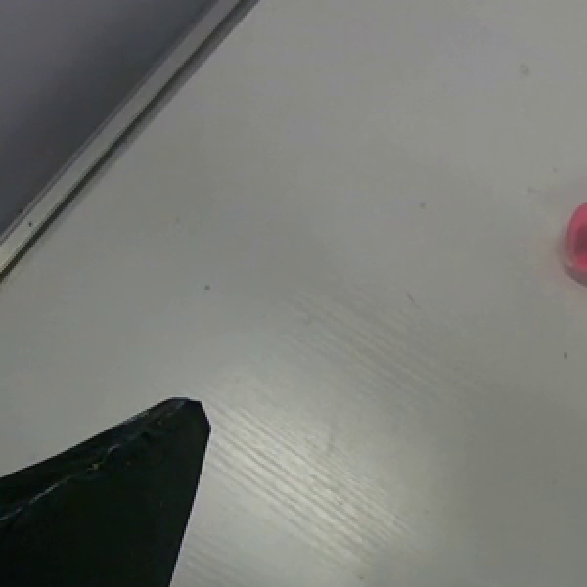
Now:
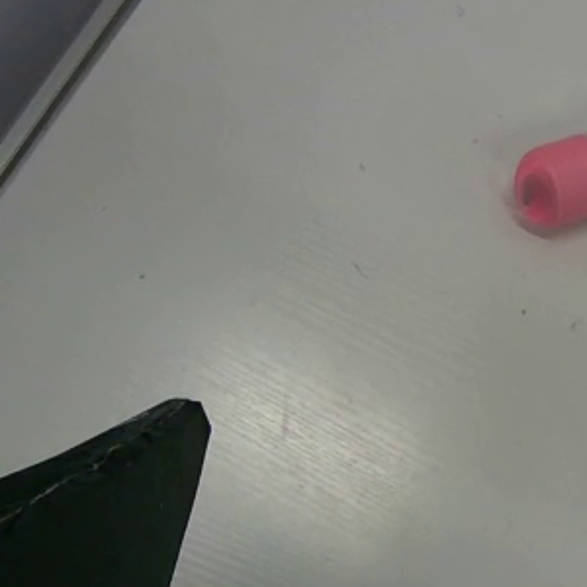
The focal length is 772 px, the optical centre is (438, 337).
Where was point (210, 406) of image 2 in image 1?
[259, 416]
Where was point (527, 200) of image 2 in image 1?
[578, 249]
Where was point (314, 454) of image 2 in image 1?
[355, 473]
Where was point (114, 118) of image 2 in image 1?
[194, 137]
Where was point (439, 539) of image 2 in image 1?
[469, 567]
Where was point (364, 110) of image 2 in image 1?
[429, 152]
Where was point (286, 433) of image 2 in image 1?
[331, 450]
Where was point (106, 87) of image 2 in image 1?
[189, 107]
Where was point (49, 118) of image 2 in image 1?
[132, 131]
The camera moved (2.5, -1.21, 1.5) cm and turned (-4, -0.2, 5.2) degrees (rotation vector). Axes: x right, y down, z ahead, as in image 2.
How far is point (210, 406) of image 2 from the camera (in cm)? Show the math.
Same point in image 1: (259, 416)
Lens distortion: small
Without the rotation = (259, 416) rotated by (4, 0.2, -5.2) degrees = (268, 378)
Shift in x = 268 - 210 = 58 px
Pixels from centre = 268 - 438 = -170 px
Depth = (focal length × move right - pixels from centre × move ahead) / shift = (772 × 2.5 - (-170) × 1.5) / 58 = (1930 - (-255)) / 58 = 2185 / 58 = 37.7 cm
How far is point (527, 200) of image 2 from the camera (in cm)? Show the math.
Same point in image 1: (578, 249)
Lens distortion: small
Without the rotation = (578, 249) rotated by (4, 0.2, -5.2) degrees = (571, 181)
Shift in x = 571 - 527 = 44 px
Pixels from centre = 571 - 438 = 133 px
Depth = (focal length × move right - pixels from centre × move ahead) / shift = (772 × 2.5 - 133 × 1.5) / 44 = (1930 - 199.5) / 44 = 1730.5 / 44 = 39.3 cm
